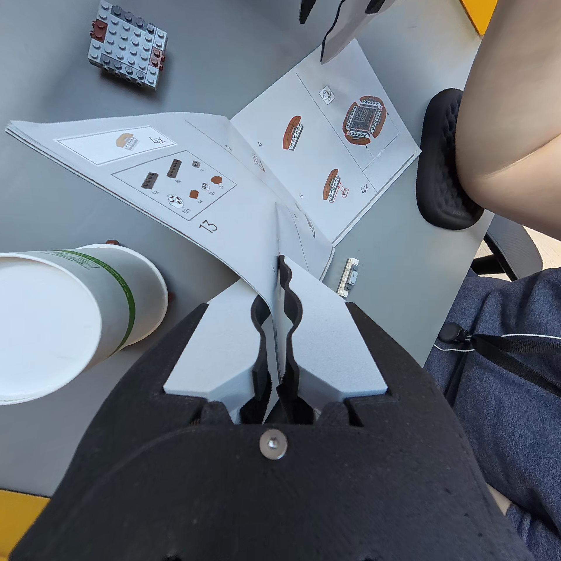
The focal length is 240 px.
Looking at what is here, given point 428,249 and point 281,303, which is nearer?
point 281,303

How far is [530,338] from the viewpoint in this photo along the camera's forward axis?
0.263 metres

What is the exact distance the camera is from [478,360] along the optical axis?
29.4cm

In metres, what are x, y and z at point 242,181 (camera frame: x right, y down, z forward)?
(-0.023, -0.062, 0.146)

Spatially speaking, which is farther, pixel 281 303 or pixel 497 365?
pixel 497 365

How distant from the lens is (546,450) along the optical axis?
8.34 inches

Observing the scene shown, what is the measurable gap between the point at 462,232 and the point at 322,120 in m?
0.272

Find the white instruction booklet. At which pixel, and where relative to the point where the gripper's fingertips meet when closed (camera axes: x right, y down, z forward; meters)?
(182, 170), offset (-0.047, -0.039, -0.038)

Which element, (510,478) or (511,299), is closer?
(510,478)

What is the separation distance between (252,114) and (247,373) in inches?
10.51

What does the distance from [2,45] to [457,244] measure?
0.530 m

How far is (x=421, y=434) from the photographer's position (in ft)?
0.181

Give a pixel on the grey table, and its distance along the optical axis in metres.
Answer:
[45, 197], 0.194 metres

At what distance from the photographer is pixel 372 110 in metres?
0.294

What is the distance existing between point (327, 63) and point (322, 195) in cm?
14.9

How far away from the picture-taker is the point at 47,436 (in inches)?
7.99

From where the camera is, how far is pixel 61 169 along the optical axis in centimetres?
19.6

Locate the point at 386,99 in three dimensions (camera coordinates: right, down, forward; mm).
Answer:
(135, -231, 300)

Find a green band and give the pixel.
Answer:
[129, 299]

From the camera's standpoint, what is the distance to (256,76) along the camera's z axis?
244 mm
